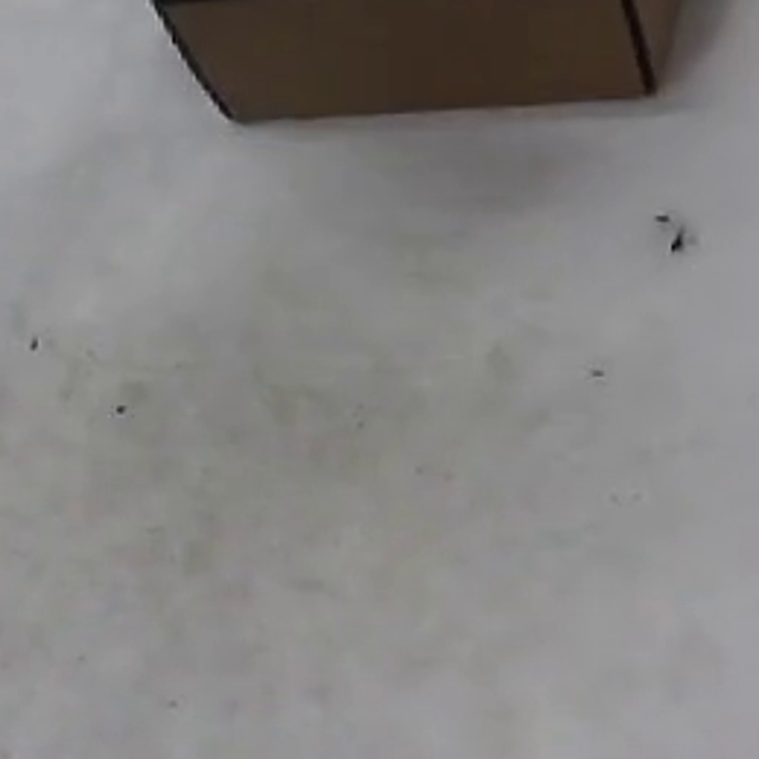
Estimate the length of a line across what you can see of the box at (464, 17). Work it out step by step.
Real size ~ 15.6 cm
Edge pixels: (173, 39), (679, 2)
Size in the image = sqrt((679 - 173)**2 + (39 - 2)**2) = 507 px
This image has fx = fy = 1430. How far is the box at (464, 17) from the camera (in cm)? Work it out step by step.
Depth = focal length * real size / size in the image = 1430 * 15.6 / 507 = 44.0 cm
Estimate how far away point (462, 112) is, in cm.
44.8
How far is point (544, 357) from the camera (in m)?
0.39
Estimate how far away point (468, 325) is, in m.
0.41
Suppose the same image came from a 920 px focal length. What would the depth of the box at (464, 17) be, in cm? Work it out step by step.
Depth = focal length * real size / size in the image = 920 * 15.6 / 507 = 28.3 cm
